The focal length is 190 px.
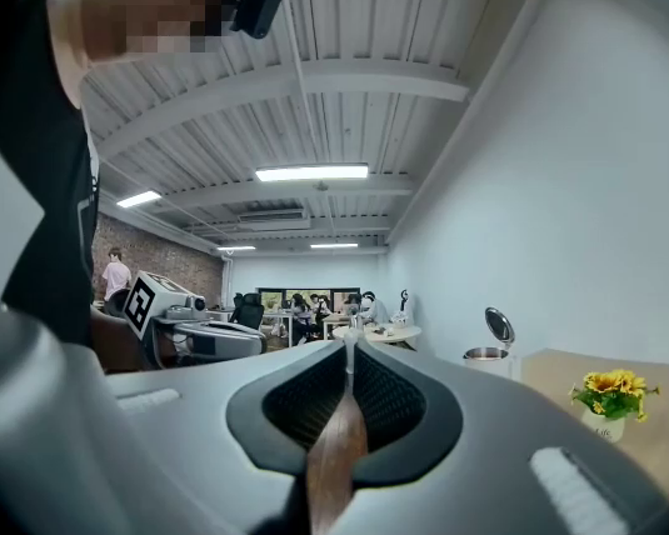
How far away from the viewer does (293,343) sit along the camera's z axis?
368.3cm

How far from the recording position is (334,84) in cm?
97.2

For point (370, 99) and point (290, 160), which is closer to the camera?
point (370, 99)

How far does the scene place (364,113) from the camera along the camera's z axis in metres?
1.471

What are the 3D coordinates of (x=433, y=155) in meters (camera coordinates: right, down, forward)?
(1.039, -1.179, 1.635)

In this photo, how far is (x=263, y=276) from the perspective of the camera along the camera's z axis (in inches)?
191.28

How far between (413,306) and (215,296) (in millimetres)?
5304

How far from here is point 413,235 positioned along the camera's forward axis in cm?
284.6

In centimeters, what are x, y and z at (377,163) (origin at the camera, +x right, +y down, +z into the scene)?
(55.3, -138.4, 223.5)

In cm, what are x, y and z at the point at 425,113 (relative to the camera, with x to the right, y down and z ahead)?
(87.2, -149.6, 136.1)

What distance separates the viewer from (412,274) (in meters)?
3.014

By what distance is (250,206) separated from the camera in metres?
3.491

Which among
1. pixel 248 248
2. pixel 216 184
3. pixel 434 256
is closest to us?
pixel 434 256

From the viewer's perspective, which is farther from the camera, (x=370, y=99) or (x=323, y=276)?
(x=323, y=276)

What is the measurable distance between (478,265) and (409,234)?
178.7cm

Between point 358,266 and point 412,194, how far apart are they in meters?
2.475

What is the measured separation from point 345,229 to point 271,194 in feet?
6.230

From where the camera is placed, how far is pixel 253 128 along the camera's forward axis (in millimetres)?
1653

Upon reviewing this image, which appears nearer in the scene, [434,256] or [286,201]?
[434,256]

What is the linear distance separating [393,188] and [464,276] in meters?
1.514

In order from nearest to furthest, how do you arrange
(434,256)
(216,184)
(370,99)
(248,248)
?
(370,99) → (434,256) → (216,184) → (248,248)

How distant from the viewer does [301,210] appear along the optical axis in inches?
130.13

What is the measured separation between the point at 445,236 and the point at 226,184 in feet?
10.655
